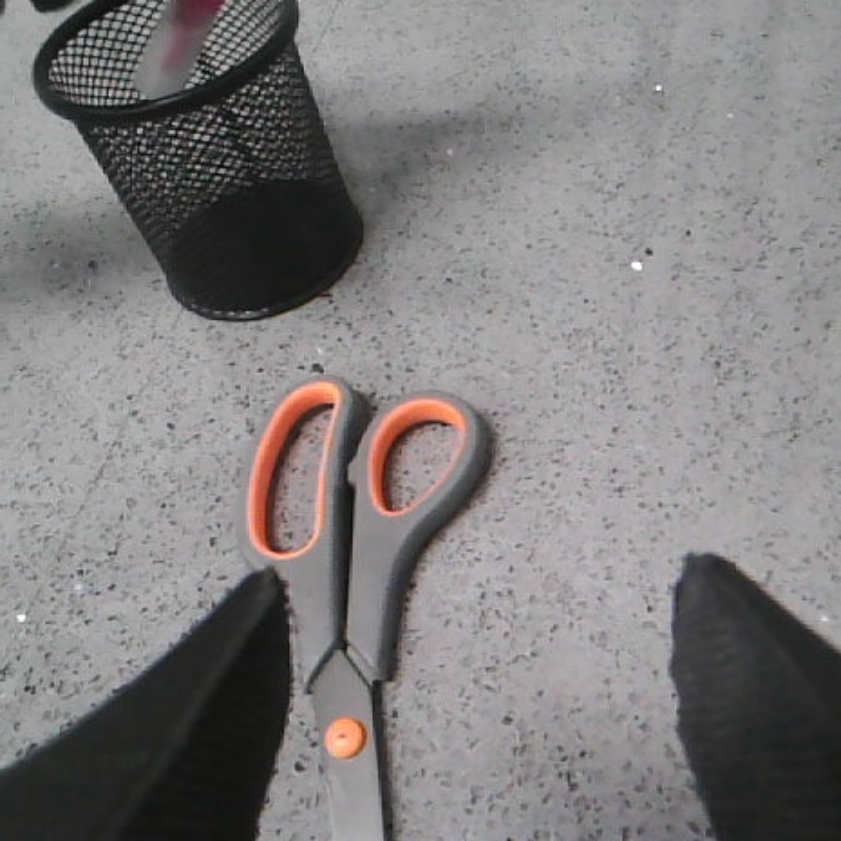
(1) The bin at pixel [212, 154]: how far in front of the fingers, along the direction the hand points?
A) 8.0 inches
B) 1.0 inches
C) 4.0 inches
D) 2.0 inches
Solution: A) 8.0 inches
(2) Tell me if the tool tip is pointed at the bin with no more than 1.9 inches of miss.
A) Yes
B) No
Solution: B) No
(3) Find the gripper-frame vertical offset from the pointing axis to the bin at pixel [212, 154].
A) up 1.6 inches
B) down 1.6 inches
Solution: A) up 1.6 inches
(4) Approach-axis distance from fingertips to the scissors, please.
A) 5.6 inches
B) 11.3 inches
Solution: A) 5.6 inches
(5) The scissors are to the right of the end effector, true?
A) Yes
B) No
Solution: B) No
